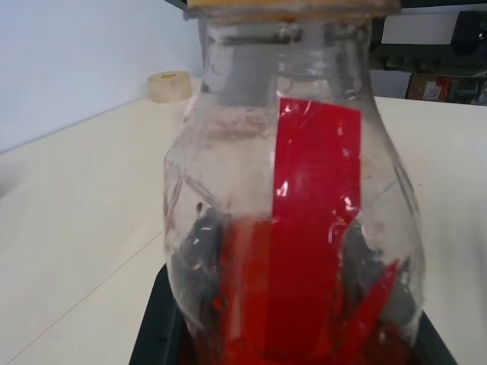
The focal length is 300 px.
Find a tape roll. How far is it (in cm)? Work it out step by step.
Pixel: (170, 86)
Endpoints: (148, 89), (191, 85)
Apparent size = √((191 - 148)² + (89 - 85)²) = 43 px
True size ≈ 10.2 cm
Distance = focal length · true size / apparent size = 300 · 10.2 / 43 = 71.2 cm
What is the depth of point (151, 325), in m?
0.063
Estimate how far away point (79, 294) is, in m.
0.258
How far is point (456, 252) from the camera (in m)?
0.263
